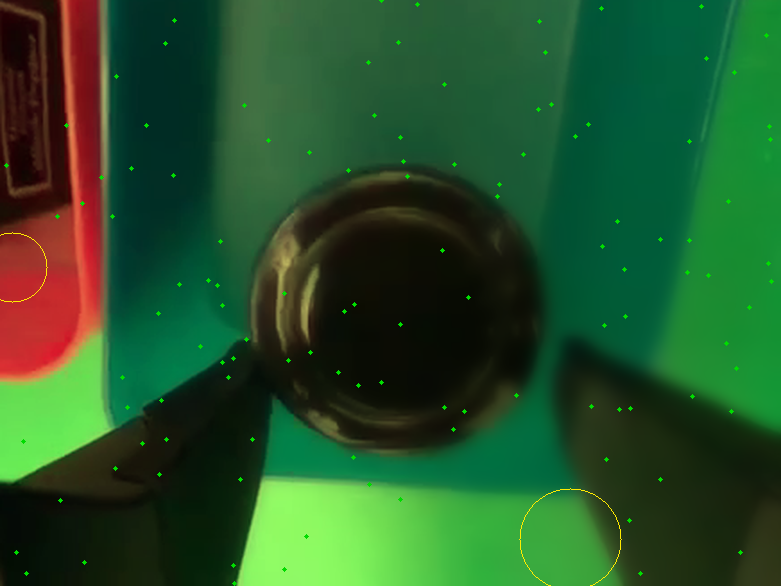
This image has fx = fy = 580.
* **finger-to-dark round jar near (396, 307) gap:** 0.026m
